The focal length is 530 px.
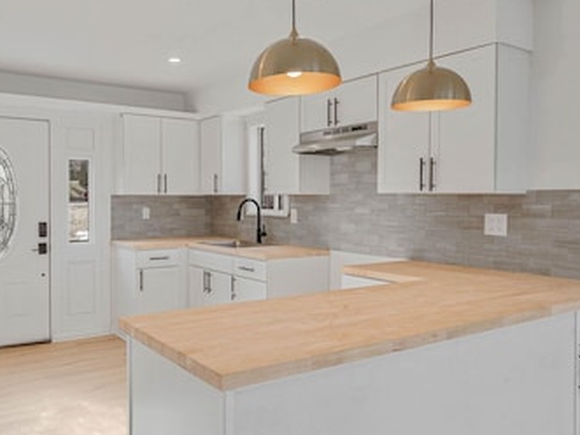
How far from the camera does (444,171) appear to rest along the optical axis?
3164 millimetres

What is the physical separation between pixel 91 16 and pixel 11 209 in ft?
7.41

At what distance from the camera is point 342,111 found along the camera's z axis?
374 cm

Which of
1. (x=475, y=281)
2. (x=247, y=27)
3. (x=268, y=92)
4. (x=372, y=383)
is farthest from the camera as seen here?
(x=247, y=27)

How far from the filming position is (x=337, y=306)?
2.06m

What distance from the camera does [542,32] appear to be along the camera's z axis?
3.07 m

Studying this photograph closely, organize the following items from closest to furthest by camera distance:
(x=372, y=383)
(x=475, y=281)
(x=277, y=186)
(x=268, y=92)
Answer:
(x=372, y=383), (x=268, y=92), (x=475, y=281), (x=277, y=186)

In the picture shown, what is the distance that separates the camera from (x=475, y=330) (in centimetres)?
187

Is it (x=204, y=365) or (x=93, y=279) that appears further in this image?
(x=93, y=279)

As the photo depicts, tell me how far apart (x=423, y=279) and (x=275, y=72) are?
1.61m

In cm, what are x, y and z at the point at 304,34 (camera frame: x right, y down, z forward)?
(8, -127, 367)

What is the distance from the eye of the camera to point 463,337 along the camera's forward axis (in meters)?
1.86

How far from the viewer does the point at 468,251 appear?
3436mm

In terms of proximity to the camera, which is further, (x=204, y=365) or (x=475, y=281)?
(x=475, y=281)

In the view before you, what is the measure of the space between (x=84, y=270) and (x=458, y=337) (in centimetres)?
409

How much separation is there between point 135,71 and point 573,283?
3.66 m

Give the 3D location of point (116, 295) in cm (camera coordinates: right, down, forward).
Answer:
(-173, 77, 514)

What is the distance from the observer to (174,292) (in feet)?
16.0

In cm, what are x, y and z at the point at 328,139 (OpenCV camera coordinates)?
(25, -55, 373)

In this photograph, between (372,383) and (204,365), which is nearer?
(204,365)

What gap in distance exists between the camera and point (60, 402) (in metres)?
3.46

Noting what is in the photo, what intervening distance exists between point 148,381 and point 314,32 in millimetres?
2731

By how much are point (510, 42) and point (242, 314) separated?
2.15 meters
